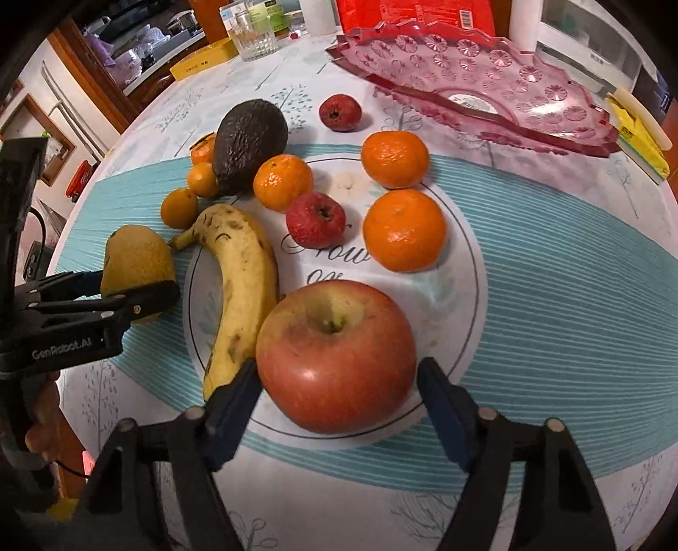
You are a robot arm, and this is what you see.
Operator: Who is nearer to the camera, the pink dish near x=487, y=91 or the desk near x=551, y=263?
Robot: the desk
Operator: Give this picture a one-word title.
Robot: Fruit
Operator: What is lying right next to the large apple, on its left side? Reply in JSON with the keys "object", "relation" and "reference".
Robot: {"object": "banana", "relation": "next to", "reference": "large apple"}
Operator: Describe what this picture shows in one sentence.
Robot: Black gripper fingers reach toward a large red apple on a table, with a banana, an avocado, oranges and other fruit laid out around it and a pink glass bowl behind.
